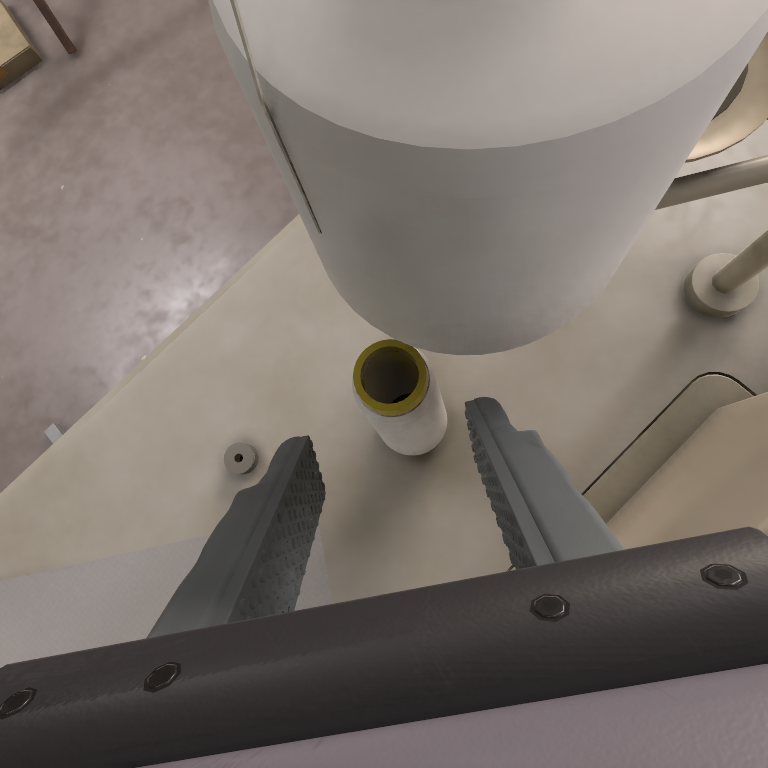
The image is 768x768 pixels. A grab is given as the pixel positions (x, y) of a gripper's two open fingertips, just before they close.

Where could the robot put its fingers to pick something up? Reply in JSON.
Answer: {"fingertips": [[235, 490], [250, 428]]}

